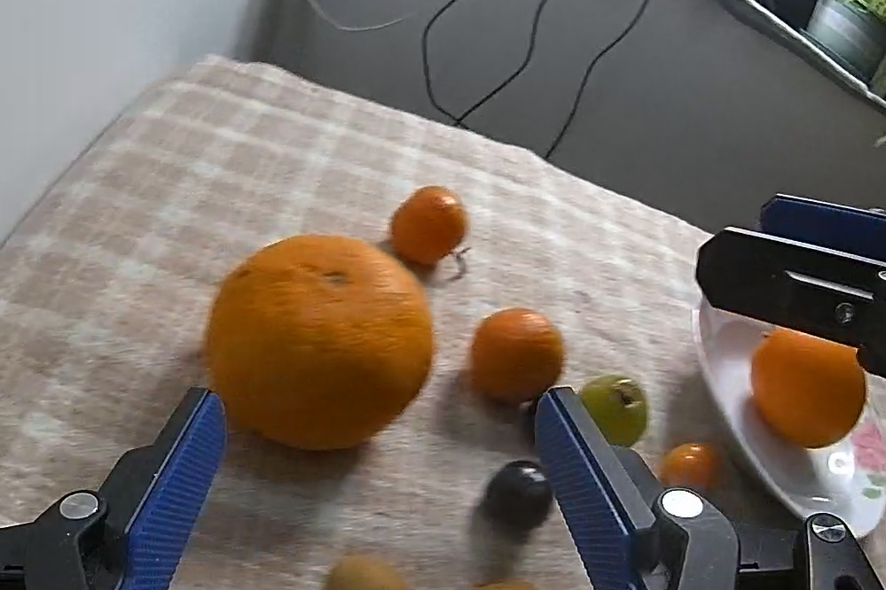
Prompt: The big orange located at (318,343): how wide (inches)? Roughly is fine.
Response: Just about 3 in.

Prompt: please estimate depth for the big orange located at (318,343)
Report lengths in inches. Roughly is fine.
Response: It's roughly 6 in from the lens.

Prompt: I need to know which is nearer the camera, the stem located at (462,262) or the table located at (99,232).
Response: The table, it seems.

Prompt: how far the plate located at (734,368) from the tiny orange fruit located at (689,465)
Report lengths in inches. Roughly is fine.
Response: Approximately 4 in.

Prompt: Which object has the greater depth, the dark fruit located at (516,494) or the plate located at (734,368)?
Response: The plate is further.

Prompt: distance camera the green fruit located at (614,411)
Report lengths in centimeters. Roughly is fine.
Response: Maybe 20 cm.

